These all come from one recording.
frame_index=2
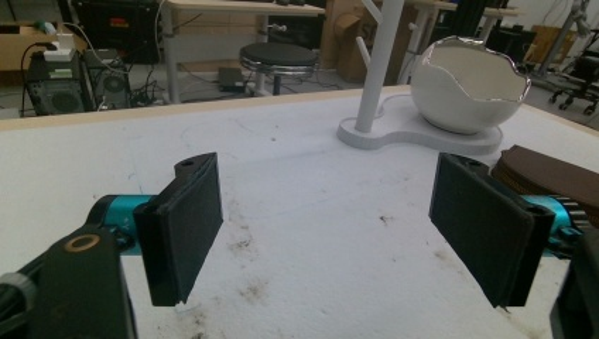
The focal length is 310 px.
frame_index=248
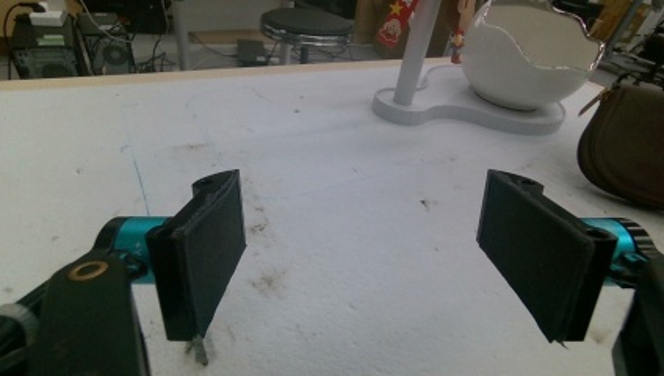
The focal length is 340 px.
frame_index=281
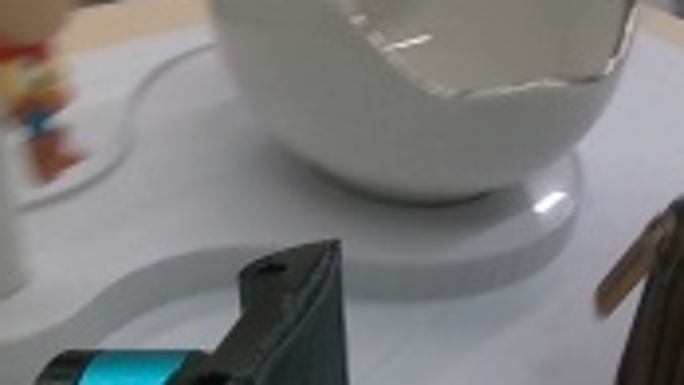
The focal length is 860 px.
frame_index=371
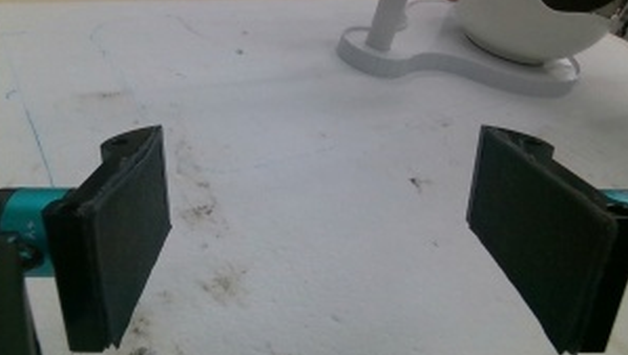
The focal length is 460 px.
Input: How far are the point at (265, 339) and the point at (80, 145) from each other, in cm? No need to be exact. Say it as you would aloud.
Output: thirteen centimetres
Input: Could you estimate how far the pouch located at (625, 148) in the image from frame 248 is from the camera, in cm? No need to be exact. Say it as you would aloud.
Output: twenty-seven centimetres
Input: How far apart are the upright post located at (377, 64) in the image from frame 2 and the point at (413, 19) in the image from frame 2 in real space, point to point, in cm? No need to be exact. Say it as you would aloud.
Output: two hundred twenty-eight centimetres
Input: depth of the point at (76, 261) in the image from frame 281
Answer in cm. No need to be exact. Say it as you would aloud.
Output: twenty-five centimetres
